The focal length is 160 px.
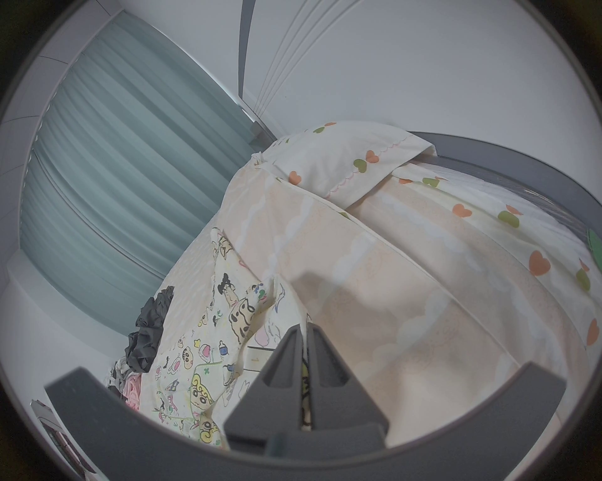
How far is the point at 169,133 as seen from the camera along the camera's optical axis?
0.908 meters

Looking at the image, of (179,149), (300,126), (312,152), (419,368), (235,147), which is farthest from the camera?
(235,147)

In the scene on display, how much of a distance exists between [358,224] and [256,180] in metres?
0.193

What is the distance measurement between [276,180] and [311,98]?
1.096ft

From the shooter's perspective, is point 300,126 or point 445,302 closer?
point 445,302

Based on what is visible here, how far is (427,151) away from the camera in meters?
0.199

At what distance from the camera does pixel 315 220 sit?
0.168 meters

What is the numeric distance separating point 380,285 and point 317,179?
0.569ft

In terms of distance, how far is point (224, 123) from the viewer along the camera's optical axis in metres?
1.090

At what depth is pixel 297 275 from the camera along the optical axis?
0.569 feet

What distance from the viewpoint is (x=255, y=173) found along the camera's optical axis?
285 mm

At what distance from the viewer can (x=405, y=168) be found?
8.44 inches

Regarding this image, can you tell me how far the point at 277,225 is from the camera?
7.85 inches

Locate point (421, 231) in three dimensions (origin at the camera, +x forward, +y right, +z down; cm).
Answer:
(16.0, 13.9, -1.1)

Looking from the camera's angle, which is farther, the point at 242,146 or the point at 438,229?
the point at 242,146

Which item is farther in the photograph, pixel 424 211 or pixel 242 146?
pixel 242 146

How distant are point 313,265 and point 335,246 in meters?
0.030

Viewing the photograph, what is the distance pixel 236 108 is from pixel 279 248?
4.895 ft

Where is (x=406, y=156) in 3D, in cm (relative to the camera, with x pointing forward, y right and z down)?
(21.3, 17.0, -13.5)

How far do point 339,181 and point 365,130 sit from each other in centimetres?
10.5

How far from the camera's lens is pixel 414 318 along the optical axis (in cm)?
9.6

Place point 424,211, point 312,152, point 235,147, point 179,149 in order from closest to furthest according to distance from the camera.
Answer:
point 424,211
point 312,152
point 179,149
point 235,147

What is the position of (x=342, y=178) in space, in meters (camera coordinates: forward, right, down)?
(0.231, 0.063, -0.093)
